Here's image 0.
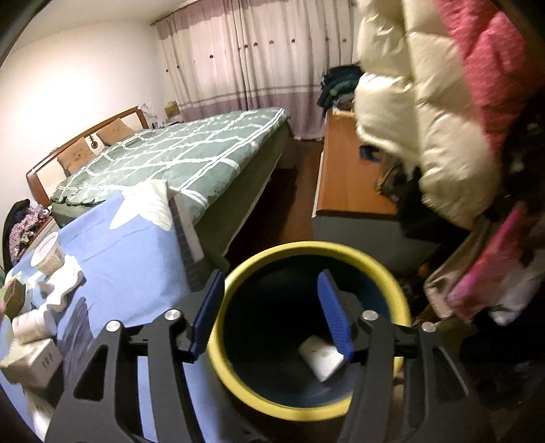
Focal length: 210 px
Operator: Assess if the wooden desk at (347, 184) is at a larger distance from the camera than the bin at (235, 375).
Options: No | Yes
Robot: Yes
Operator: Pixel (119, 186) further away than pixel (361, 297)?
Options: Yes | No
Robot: Yes
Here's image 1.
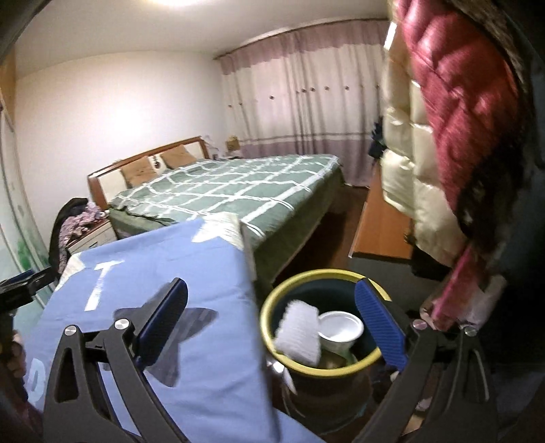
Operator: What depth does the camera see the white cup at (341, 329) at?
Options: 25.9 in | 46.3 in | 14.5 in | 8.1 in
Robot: 14.5 in
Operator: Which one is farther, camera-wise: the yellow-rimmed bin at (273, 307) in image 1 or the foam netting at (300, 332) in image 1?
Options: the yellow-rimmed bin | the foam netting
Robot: the yellow-rimmed bin
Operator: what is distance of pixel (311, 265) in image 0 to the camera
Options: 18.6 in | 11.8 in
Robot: 11.8 in
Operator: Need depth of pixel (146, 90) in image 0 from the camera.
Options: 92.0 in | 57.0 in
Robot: 92.0 in
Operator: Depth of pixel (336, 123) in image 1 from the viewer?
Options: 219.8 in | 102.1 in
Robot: 102.1 in
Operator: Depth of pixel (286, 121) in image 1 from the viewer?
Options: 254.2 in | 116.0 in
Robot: 116.0 in
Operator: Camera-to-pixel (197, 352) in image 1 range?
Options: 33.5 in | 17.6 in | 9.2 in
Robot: 9.2 in
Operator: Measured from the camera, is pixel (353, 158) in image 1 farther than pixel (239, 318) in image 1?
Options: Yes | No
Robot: Yes
